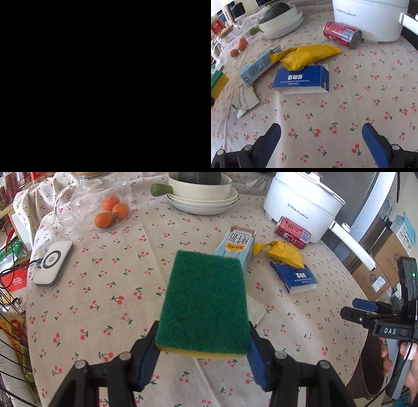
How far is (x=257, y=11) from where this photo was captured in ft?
1.426

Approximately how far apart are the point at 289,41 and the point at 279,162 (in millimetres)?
308

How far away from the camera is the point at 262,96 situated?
22.8 cm

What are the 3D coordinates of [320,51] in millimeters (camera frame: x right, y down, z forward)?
(11, -67, 226)

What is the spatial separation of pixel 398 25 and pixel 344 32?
0.145m

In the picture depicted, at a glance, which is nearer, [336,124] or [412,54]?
[336,124]

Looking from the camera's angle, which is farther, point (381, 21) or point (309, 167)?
point (381, 21)

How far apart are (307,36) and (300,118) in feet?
0.793

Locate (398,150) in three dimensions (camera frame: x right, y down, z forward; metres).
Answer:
(0.061, 0.048, 0.053)

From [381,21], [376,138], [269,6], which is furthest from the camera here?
[269,6]

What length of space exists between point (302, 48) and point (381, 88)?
17.3 centimetres

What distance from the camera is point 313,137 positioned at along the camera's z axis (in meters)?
0.149

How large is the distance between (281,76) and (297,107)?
6.7 cm

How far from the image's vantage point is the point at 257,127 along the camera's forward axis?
188mm

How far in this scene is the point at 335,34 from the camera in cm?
23.7

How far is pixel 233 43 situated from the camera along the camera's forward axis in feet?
1.432

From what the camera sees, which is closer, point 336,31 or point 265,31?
point 336,31

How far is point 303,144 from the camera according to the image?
14.6cm

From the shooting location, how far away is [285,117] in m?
0.177

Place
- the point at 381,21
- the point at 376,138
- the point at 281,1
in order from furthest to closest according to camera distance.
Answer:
the point at 281,1 → the point at 381,21 → the point at 376,138

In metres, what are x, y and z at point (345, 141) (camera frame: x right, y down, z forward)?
(0.043, 0.080, 0.136)

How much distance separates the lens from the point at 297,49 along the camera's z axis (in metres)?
0.224

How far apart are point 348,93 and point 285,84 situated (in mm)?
109
